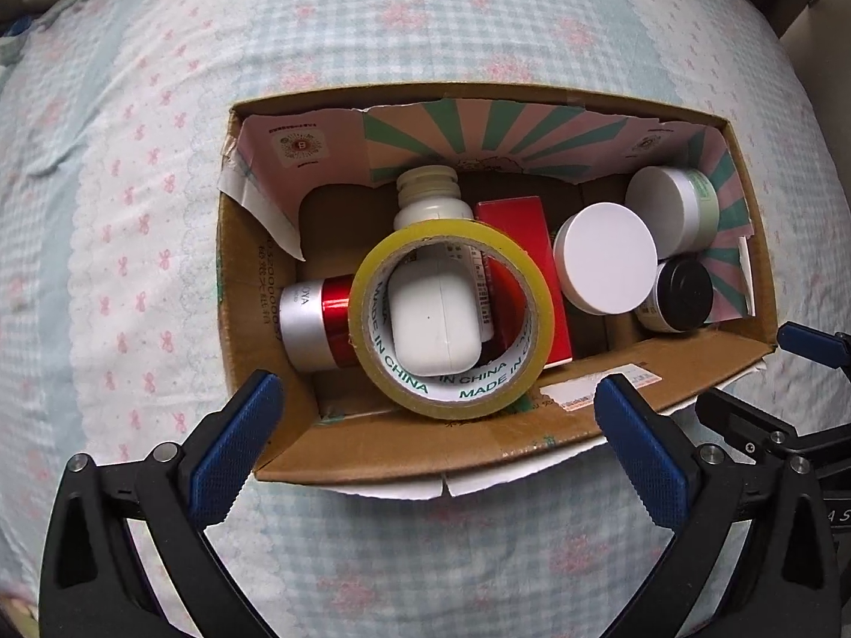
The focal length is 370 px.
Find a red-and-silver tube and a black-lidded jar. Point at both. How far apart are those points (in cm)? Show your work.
Red-and-silver tube: at (321, 323), depth: about 18.1 cm
Black-lidded jar: at (681, 296), depth: about 21.7 cm
Offset in the image plane: about 22.7 cm
Depth offset = 21.7 - 18.1 = 3.6 cm
Total distance = sqrt(offset in the image plane^2 + depth offset^2) = sqrt(22.7^2 + 3.6^2) = 23.0 cm
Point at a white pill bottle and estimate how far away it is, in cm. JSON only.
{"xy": [432, 203], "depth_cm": 20.6}
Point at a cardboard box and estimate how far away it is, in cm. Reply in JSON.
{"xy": [441, 452], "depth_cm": 14.5}
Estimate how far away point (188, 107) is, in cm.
23.8
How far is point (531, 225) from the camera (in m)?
0.216
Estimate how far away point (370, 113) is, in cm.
16.5
